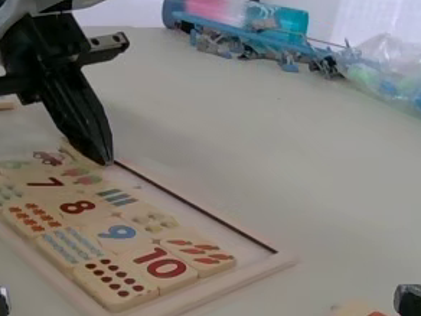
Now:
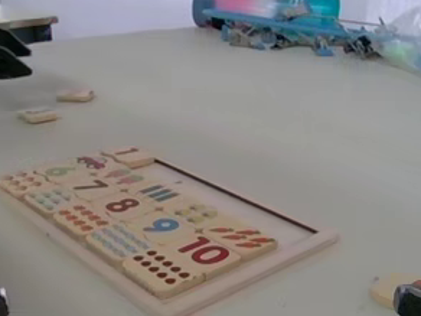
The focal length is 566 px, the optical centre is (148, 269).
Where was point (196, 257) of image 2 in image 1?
[152, 270]
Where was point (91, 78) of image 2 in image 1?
hidden
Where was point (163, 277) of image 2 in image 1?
[116, 289]
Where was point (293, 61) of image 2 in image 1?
[259, 73]
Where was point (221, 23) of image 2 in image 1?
[190, 27]
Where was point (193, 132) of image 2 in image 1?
[156, 135]
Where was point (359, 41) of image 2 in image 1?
[325, 60]
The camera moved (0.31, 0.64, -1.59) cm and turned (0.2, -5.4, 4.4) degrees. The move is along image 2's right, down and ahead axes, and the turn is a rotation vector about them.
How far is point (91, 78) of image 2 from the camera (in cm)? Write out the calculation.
Match in image 1: hidden, so can't triangulate
Depth ≈ 64.3 cm
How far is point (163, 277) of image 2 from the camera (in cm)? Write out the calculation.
Match in image 1: (116, 289)
Lens distortion: small
Without the rotation = (116, 289) rotated by (-0.2, 5.4, -4.4) degrees = (171, 291)
Disparity in y = 291 − 277 = 14 px
Pixels from centre = 291 − 269 = 22 px
Depth = (focal length × move down − pixels from centre × move ahead) / disparity = (566 × 0.64 − 22 × (-1.59)) / 14 = (362.24 − (-34.98)) / 14 = 397.22 / 14 = 28.4 cm
